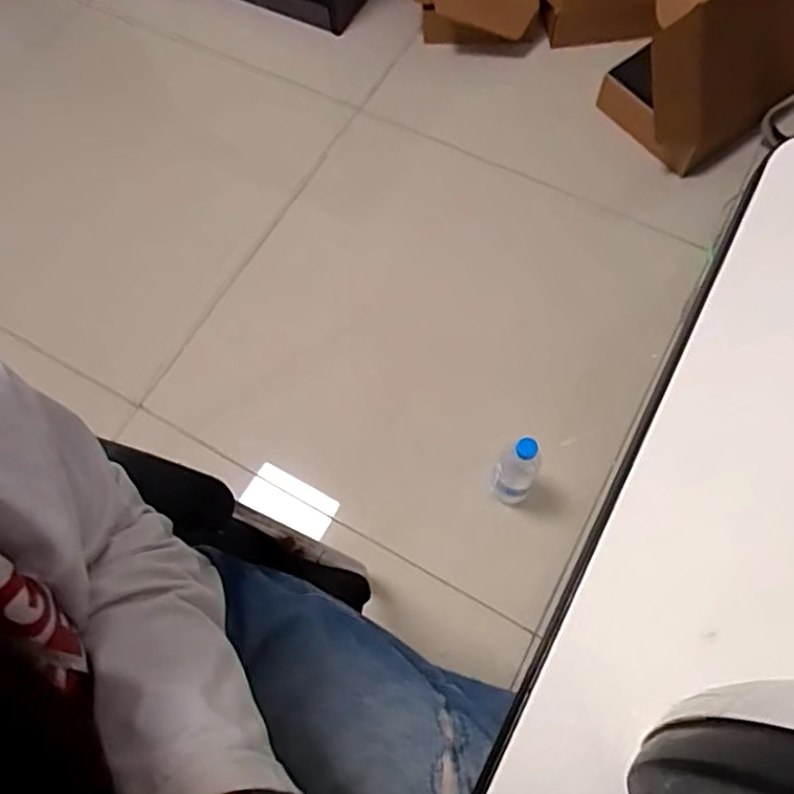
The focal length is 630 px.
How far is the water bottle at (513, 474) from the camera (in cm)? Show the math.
Opposite edges: (530, 436), (503, 503)
Real size ≈ 11.3 cm
Apparent size = √((530 - 503)² + (503 - 436)²) = 72 px
Depth = focal length × real size / apparent size = 630 × 11.3 / 72 = 98.9 cm
